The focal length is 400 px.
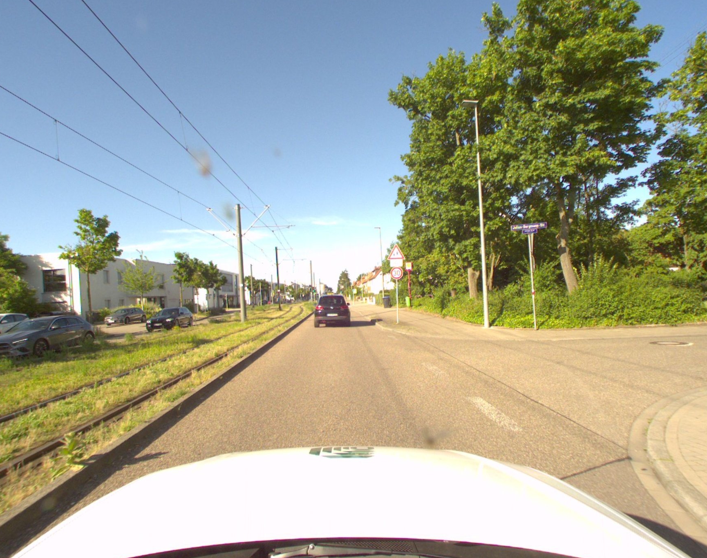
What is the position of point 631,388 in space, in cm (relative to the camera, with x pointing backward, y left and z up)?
(-625, -426, -168)

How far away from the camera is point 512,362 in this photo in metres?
8.63

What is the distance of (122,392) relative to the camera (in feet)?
20.5

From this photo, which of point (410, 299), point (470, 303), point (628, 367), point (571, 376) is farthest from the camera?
point (410, 299)

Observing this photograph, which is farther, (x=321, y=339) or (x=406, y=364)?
(x=321, y=339)

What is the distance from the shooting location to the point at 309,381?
7.15 meters

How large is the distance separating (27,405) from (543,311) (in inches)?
611

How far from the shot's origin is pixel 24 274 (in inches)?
1560

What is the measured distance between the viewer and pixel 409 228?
87.7 ft

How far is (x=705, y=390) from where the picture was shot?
5.95 m

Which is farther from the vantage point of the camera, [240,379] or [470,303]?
[470,303]

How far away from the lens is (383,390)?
21.1 ft

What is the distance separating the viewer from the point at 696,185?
1723 centimetres

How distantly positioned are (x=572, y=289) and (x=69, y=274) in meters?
44.8

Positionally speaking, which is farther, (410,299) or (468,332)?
(410,299)

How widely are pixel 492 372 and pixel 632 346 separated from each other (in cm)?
497

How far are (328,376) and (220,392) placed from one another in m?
2.03

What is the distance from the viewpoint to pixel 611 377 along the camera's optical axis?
6.97 meters

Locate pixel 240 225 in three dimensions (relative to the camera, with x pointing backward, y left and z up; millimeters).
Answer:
(-23853, 6873, 3159)

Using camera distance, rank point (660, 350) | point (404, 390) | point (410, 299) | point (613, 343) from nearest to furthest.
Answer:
point (404, 390), point (660, 350), point (613, 343), point (410, 299)

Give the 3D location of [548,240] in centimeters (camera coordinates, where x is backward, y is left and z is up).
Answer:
(-2020, -960, 185)

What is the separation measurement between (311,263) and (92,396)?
56.2 m

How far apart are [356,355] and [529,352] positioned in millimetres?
4275
